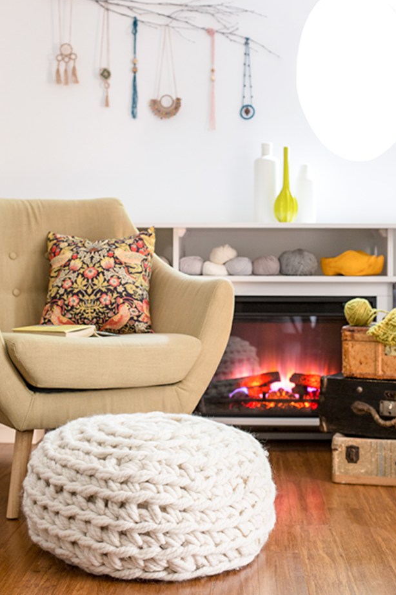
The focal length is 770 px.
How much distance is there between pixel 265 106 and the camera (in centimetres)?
359

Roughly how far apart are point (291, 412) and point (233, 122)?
1362 millimetres

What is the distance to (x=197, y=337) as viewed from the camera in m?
2.49

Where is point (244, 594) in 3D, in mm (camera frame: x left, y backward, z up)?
(-100, -1664, -635)

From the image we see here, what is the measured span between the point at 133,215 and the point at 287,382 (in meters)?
1.06

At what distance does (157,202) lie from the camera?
11.9ft

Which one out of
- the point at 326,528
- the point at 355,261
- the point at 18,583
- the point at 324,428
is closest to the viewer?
the point at 18,583

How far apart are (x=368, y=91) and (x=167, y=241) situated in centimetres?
126

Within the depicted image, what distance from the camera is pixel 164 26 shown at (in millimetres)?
3601

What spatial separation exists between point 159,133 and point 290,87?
0.65 meters

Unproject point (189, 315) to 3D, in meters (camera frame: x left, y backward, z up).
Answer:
(0.03, -2.61, -0.06)

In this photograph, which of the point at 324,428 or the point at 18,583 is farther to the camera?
the point at 324,428

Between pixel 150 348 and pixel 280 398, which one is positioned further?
pixel 280 398

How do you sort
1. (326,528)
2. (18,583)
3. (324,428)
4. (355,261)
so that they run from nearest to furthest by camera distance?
(18,583)
(326,528)
(324,428)
(355,261)

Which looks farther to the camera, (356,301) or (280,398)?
(280,398)

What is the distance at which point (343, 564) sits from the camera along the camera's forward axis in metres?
1.83

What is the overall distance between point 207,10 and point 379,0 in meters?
0.84

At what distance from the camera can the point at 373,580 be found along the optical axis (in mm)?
1730

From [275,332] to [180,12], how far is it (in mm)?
1565

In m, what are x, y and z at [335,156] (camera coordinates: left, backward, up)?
(-0.65, -3.61, 0.66)

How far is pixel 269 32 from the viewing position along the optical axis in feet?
11.8

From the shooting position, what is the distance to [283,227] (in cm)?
324

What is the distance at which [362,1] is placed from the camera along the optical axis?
3691 millimetres
